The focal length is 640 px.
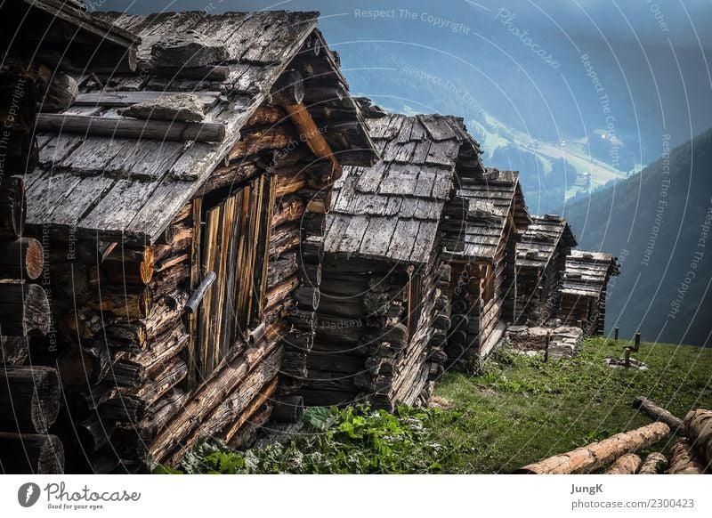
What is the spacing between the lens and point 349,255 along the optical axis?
8.22 meters

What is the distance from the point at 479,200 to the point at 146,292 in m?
11.1

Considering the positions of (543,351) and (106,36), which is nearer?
(106,36)

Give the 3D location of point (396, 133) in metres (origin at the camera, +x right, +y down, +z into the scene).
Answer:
(0.65, -2.02, 10.30)

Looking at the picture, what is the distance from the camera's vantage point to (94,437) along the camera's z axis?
413cm

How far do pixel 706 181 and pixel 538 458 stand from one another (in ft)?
83.6

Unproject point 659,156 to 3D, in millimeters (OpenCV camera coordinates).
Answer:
(32348, -10973, 68062)

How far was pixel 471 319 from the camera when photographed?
555 inches

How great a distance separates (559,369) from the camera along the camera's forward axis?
1434 centimetres

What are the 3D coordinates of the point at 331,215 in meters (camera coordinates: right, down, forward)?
(-0.34, -0.60, 8.82)

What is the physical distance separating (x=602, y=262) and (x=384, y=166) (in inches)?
720

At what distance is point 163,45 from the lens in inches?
184

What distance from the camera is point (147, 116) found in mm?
3979

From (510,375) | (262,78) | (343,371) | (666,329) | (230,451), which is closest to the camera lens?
(262,78)

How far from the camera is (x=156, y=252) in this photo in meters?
4.31

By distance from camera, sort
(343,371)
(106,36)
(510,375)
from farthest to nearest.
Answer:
(510,375)
(343,371)
(106,36)

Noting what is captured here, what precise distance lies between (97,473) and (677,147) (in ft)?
147

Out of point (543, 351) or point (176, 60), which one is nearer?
point (176, 60)

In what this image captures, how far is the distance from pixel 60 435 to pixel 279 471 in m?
1.91

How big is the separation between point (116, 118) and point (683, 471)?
539cm

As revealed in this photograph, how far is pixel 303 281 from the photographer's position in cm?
728

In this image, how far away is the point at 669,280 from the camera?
124 feet

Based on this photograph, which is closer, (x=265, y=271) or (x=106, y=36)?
(x=106, y=36)
